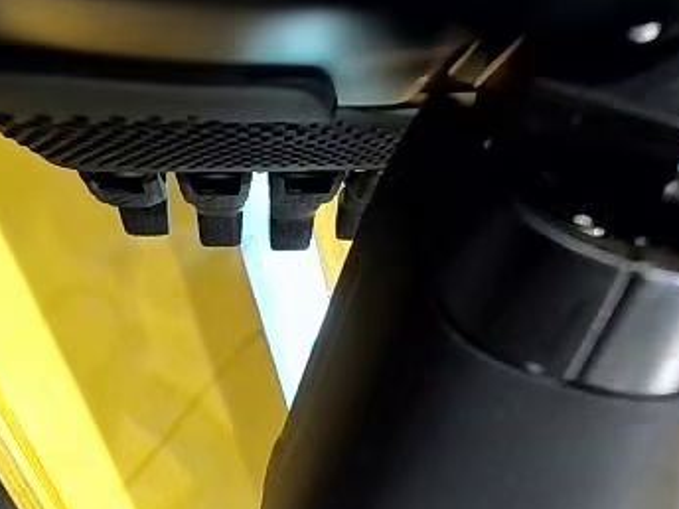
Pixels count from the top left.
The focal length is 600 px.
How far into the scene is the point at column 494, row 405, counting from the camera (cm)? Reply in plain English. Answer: The depth is 6.2 centimeters.
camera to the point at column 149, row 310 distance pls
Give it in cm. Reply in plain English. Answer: About 63.2 centimeters.
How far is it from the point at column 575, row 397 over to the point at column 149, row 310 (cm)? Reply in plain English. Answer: Roughly 61.8 centimeters.
